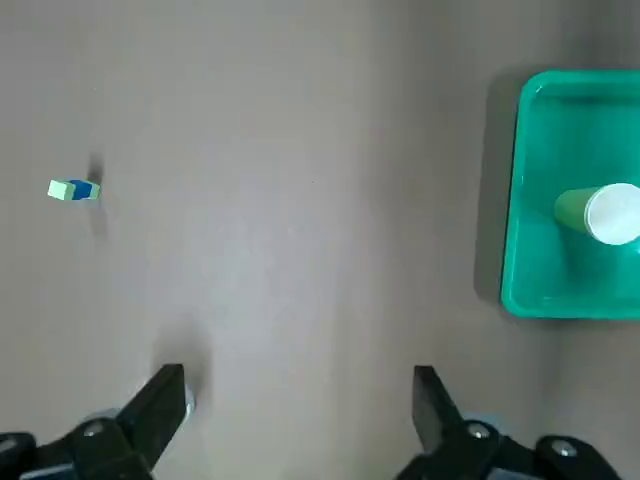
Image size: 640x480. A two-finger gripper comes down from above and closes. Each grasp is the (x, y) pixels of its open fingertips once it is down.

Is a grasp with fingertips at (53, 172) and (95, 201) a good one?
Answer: Yes

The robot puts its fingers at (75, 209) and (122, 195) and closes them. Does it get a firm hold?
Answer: No

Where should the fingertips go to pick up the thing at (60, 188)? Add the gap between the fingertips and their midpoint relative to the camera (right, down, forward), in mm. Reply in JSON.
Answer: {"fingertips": [[71, 172], [75, 206]], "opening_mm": 45, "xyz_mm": [-337, -76, 522]}

